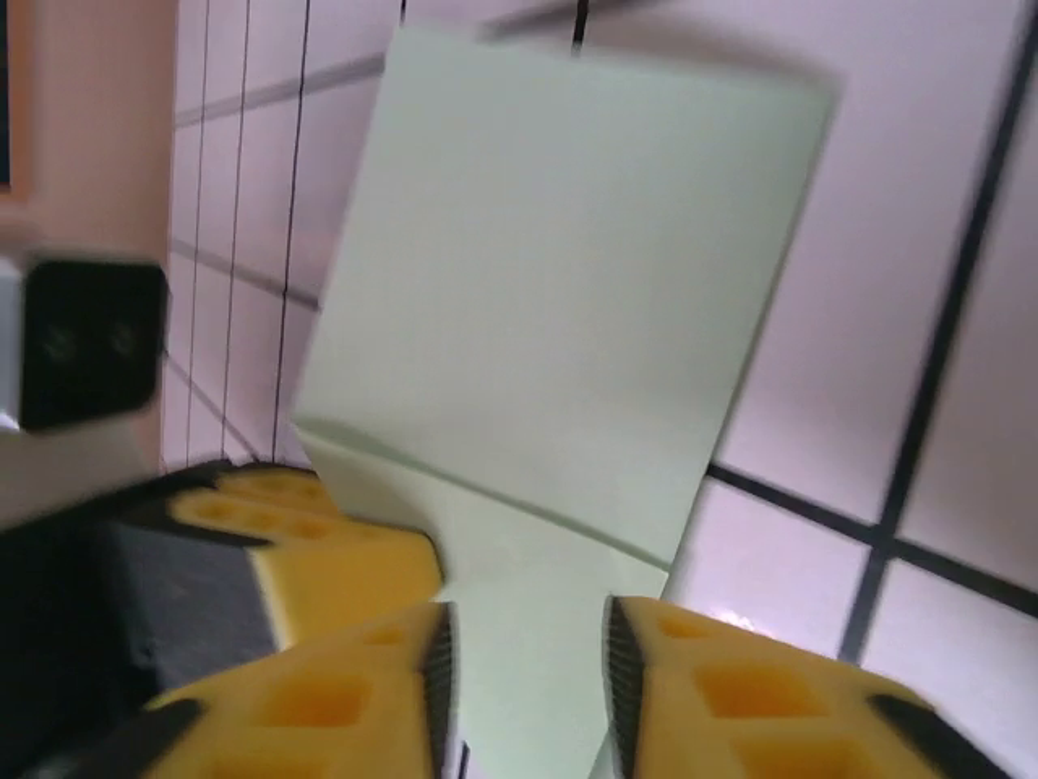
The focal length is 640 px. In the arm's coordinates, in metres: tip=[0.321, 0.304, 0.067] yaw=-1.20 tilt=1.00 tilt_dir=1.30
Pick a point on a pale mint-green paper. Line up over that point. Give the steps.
Pale mint-green paper: pixel (568, 231)
Spot straight below the gripper: (751, 574)
Offset right in the image ≈ -0.023 m
Offset up in the image ≈ 0.071 m
Image right, in the arm's axes = (cos(yaw), sin(yaw)) = (cos(-1.20), sin(-1.20)) = (0.362, -0.932)
Image up, in the arm's axes = (-sin(yaw), cos(yaw)) = (0.932, 0.362)
Move = offset right * image right + offset up * image up = -0.023 * (0.362, -0.932) + 0.071 * (0.932, 0.362) = (0.058, 0.047) m
Target = tip + move = (0.321, 0.304) + (0.058, 0.047) = (0.379, 0.351) m
Distance to move = sqrt(0.058^2 + 0.047^2) = 0.075 m
Lined up to begin with (within 0.02 m)? 0.075 >= 0.02, so no
